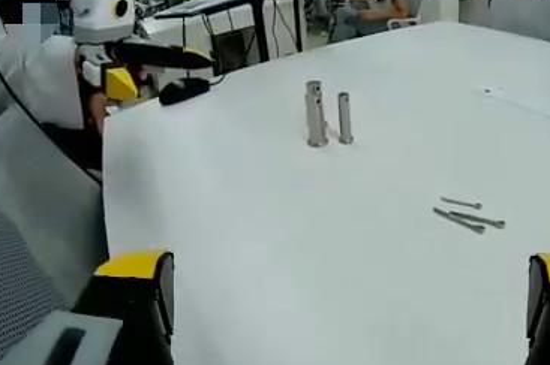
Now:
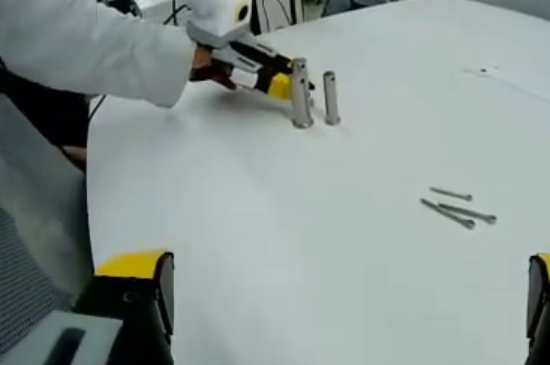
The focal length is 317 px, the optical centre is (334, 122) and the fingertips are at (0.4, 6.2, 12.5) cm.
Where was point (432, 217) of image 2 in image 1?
[443, 225]
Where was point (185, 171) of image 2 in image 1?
[203, 183]
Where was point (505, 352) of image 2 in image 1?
[505, 354]
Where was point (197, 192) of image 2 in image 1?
[215, 203]
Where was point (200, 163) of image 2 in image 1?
[214, 176]
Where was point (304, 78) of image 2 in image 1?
[320, 99]
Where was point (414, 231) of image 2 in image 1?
[422, 239]
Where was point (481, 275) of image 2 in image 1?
[491, 276]
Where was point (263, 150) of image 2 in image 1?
[276, 166]
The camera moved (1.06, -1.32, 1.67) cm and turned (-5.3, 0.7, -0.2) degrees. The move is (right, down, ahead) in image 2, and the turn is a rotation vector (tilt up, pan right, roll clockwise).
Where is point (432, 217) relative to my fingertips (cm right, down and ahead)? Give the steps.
In image 1: (443, 225)
Lens distortion: too large to triangulate
Depth: about 24.4 cm
Right of the camera: about 8.1 cm
Down from the camera: about 7.9 cm
Offset = (right, down, depth) - fingertips = (8.1, 7.9, 24.4) - (0.4, 6.2, 12.5) = (7.7, 1.7, 11.9) cm
Between the fingers? no
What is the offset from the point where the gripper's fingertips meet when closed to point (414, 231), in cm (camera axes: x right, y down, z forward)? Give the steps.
In image 1: (422, 239)
Lens distortion: too large to triangulate
Depth: about 23.4 cm
Right of the camera: about 6.3 cm
Down from the camera: about 8.6 cm
Offset = (right, down, depth) - fingertips = (6.3, 8.6, 23.4) - (0.4, 6.2, 12.5) = (5.9, 2.4, 10.9) cm
Between the fingers? no
